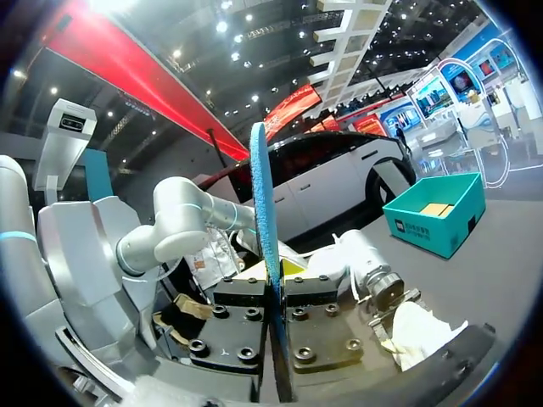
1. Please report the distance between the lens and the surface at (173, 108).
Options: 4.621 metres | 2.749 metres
4.621 metres
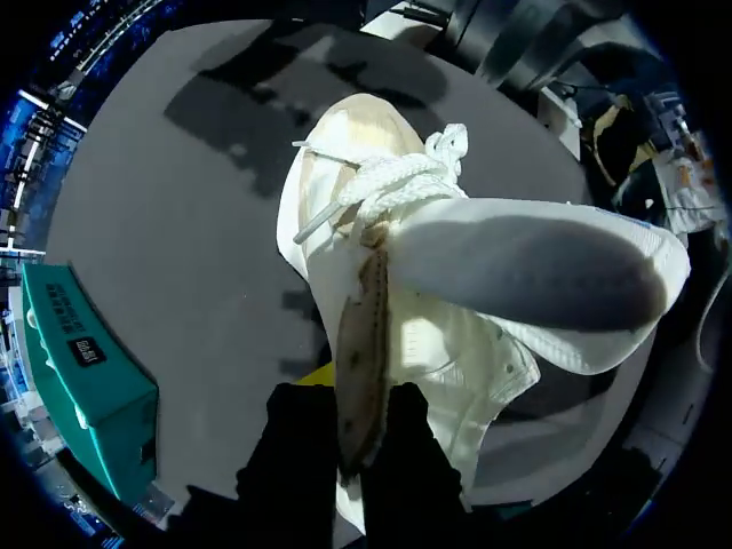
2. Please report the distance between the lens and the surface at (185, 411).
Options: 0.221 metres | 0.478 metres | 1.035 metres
0.221 metres
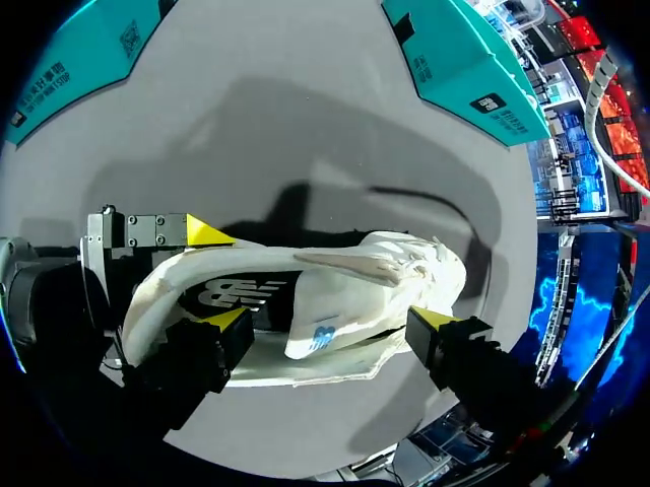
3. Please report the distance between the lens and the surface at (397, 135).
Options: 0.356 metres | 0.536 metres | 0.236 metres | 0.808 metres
0.236 metres
